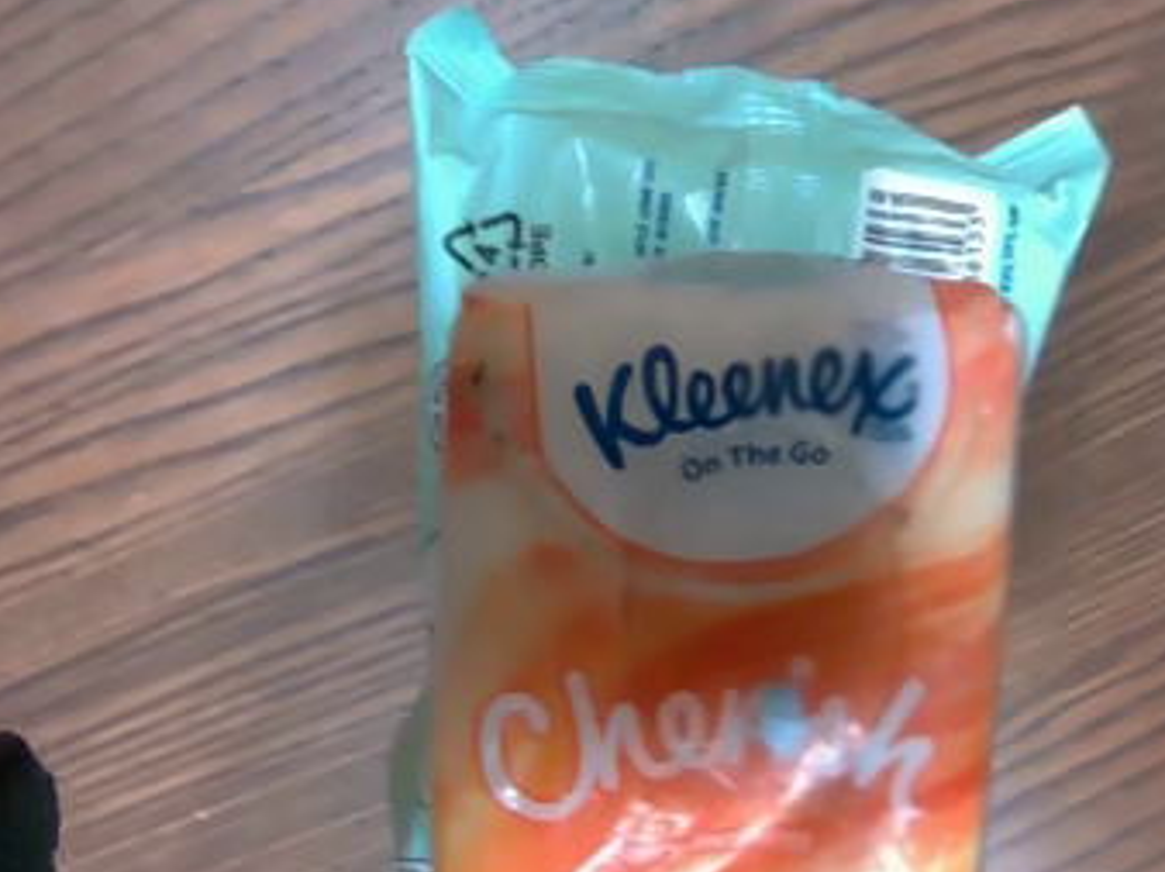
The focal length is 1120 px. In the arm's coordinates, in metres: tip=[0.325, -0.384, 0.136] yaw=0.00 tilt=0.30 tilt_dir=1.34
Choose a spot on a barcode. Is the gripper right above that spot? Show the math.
Barcode: at (928, 215)
Spot straight below the gripper: (615, 764)
Gap right in the image ≈ 0.036 m
Gap up in the image ≈ 0.050 m
Image right, in the arm's axes = (cos(yaw), sin(yaw)) = (cos(0.00), sin(0.00)) = (1.000, 0.000)
Image up, in the arm's axes = (-sin(yaw), cos(yaw)) = (0.000, 1.000)
Move = gap right * image right + gap up * image up = 0.036 * (1.000, 0.000) + 0.050 * (0.000, 1.000) = (0.036, 0.050) m
Target = tip + move = (0.325, -0.384) + (0.036, 0.050) = (0.361, -0.334) m
Distance to move = sqrt(0.036^2 + 0.050^2) = 0.062 m
Lined up (within 0.02 m)? 0.062 >= 0.02, so no
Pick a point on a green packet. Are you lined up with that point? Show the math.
Green packet: at (601, 163)
Spot straight below the gripper: (615, 764)
Gap right in the image ≈ 0.000 m
Gap up in the image ≈ 0.055 m
Image right, in the arm's axes = (cos(yaw), sin(yaw)) = (cos(0.00), sin(0.00)) = (1.000, 0.000)
Image up, in the arm's axes = (-sin(yaw), cos(yaw)) = (0.000, 1.000)
Move = gap right * image right + gap up * image up = 0.000 * (1.000, 0.000) + 0.055 * (0.000, 1.000) = (0.000, 0.055) m
Target = tip + move = (0.325, -0.384) + (0.000, 0.055) = (0.325, -0.329) m
Distance to move = sqrt(0.000^2 + 0.055^2) = 0.055 m
Lined up (within 0.02 m)? 0.055 >= 0.02, so no
